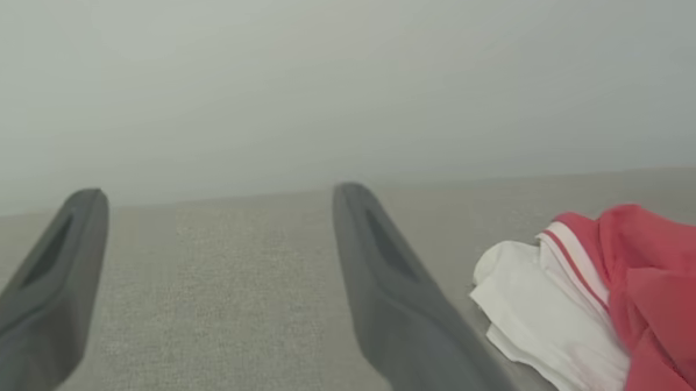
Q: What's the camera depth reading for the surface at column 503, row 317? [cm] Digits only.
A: 35.2
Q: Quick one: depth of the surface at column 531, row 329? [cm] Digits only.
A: 35.3
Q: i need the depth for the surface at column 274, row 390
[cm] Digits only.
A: 30.0
